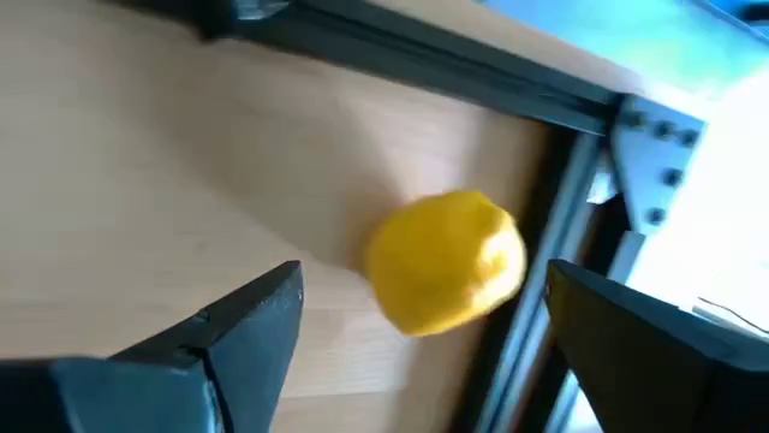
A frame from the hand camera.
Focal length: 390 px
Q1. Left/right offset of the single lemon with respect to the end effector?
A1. Right: 1.0 centimetres.

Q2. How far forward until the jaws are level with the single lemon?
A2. 1.9 centimetres.

